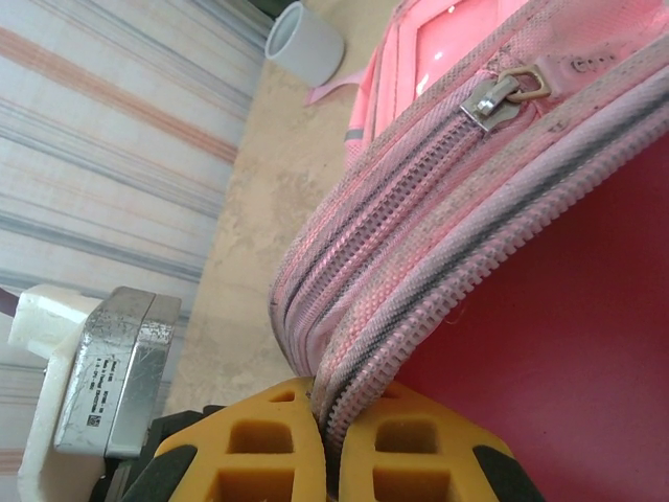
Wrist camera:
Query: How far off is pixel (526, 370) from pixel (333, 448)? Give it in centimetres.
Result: Close to 8.0 cm.
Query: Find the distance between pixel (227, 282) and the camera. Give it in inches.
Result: About 22.3 in from the camera.
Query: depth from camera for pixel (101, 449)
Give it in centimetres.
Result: Approximately 12.1 cm.
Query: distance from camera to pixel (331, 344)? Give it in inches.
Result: 2.9 in, roughly.
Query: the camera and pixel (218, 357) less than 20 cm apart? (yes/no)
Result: no
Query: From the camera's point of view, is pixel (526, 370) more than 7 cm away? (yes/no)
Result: yes
